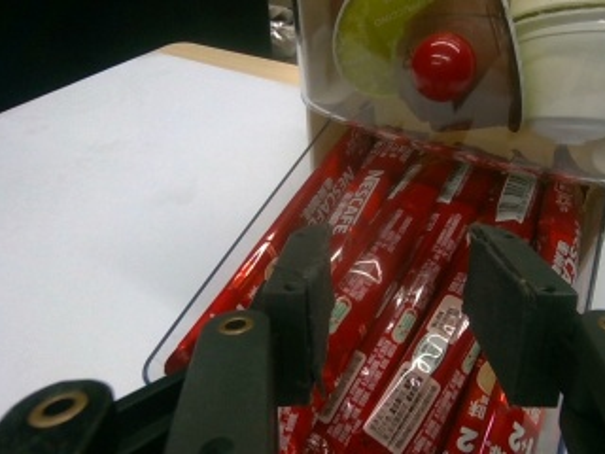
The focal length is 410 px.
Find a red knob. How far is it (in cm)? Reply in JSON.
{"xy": [445, 65], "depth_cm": 10.7}
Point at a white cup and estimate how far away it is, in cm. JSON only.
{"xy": [592, 70], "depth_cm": 11.8}
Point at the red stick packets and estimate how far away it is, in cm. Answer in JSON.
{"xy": [407, 284], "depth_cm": 15.4}
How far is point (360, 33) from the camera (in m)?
0.139
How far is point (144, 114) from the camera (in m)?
0.369
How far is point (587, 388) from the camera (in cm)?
6.1
